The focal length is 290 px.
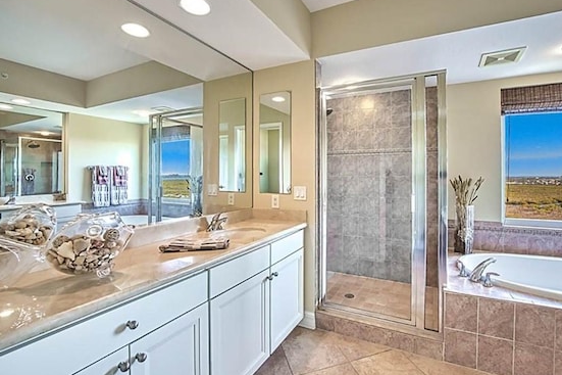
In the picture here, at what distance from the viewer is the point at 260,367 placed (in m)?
1.90

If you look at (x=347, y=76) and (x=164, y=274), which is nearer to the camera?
(x=164, y=274)

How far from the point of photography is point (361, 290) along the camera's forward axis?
3000 mm

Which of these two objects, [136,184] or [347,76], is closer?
[136,184]

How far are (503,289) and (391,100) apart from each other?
5.99 feet

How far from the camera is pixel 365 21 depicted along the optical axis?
7.20ft

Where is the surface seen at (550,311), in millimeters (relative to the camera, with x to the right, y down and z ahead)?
(1645, 753, 1725)

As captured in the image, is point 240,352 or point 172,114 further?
point 172,114

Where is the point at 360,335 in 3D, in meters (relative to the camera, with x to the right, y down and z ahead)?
(0.63, 1.16, 2.29)

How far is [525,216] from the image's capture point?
291 cm

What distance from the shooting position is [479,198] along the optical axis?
302 centimetres

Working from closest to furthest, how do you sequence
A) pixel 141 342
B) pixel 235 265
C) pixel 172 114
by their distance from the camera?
pixel 141 342
pixel 235 265
pixel 172 114

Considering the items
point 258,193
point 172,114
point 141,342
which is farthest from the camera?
point 258,193

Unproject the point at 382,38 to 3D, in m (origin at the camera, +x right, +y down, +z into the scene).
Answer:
(0.75, -1.09, 2.12)

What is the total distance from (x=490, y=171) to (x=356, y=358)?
2.33 m

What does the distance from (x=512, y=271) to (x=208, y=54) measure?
10.7ft

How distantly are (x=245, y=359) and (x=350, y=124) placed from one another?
257 centimetres

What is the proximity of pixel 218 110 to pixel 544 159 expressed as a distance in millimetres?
3206

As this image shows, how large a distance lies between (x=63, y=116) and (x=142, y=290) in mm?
961

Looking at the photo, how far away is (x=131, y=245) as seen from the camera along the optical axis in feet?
5.34

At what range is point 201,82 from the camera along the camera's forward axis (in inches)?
87.6

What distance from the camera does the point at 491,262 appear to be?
2.23 metres

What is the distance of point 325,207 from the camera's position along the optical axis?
259 centimetres
